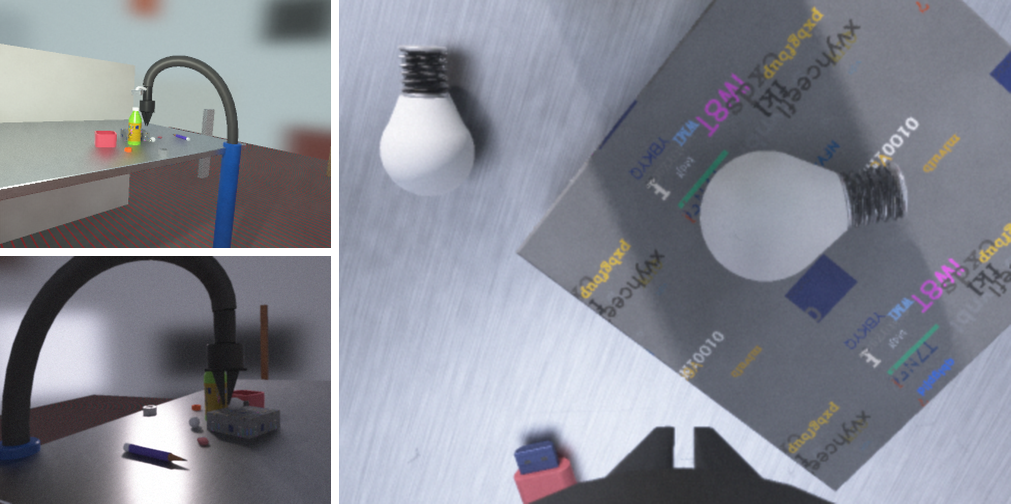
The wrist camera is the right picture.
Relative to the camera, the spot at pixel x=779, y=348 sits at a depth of 19.7 cm.
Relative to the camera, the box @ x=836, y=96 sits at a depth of 17.7 cm.
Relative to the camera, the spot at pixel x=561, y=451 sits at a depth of 25.7 cm.
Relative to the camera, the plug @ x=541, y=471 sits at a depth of 25.2 cm.
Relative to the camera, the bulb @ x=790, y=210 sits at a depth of 15.5 cm.
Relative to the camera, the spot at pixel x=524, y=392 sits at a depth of 25.0 cm.
